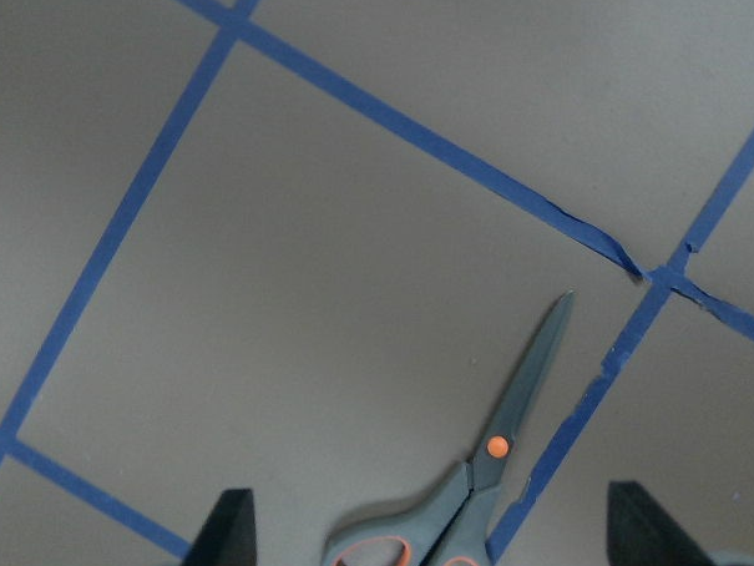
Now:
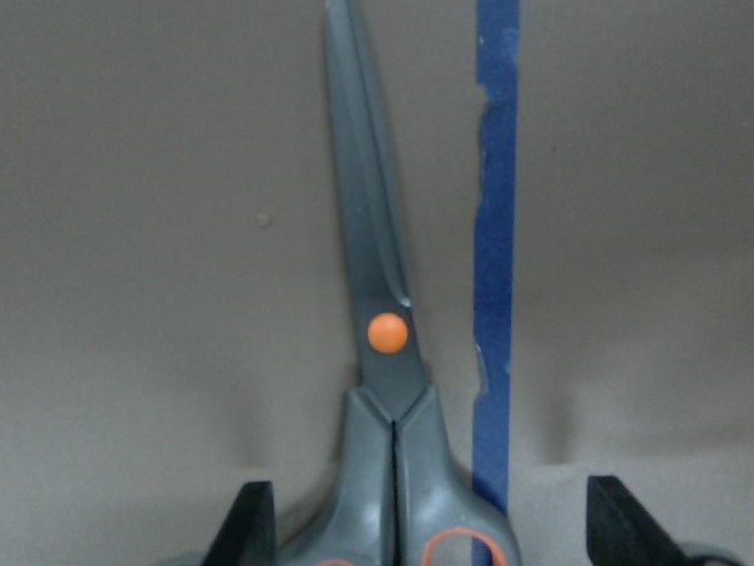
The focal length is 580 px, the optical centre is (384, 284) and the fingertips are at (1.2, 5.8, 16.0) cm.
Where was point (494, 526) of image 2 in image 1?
out of view
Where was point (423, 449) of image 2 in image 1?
[478, 511]
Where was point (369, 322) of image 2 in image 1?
[492, 436]
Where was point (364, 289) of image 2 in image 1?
[501, 421]
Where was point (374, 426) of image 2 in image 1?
[464, 485]
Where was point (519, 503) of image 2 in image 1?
out of view
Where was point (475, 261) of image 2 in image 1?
[552, 438]
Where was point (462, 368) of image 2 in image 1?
[516, 484]
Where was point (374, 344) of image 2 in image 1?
[488, 448]
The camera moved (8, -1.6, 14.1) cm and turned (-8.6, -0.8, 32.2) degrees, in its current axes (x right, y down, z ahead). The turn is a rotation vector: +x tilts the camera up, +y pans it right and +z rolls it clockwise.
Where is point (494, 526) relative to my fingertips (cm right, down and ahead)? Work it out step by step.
Same point in image 1: out of view, so can't triangulate
Depth ≈ 15.7 cm
Right of the camera = (x - centre x) × depth / focal length = (494 - 384) × 15.7 / 580 = 3.0 cm
Down from the camera = (y - centre y) × depth / focal length = (526 - 284) × 15.7 / 580 = 6.6 cm
Offset = (right, down, depth) - fingertips = (3.0, 6.6, 15.7) - (1.2, 5.8, 16.0) = (1.8, 0.8, -0.3) cm
Between the fingers? yes
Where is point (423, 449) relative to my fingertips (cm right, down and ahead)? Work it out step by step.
Same point in image 1: (478, 511)
Lens distortion: small
Without the rotation = (478, 511) rotated by (8.6, 0.8, -32.2) degrees = (562, 338)
Parallax in x = 562 - 423 = 139 px
Pixels from centre = 562 - 384 = 178 px
Depth = (focal length × move right - pixels from centre × move ahead) / parallax = (580 × 8 - 178 × 14.1) / 139 = (4640 - 2509.8) / 139 = 2130.2 / 139 = 15.3 cm
Right of the camera = (x - centre x) × depth / focal length = (423 - 384) × 15.3 / 580 = 1.0 cm
Down from the camera = (y - centre y) × depth / focal length = (449 - 284) × 15.3 / 580 = 4.4 cm
Offset = (right, down, depth) - fingertips = (1.0, 4.4, 15.3) - (1.2, 5.8, 16.0) = (-0.2, -1.4, -0.7) cm
Between the fingers? maybe
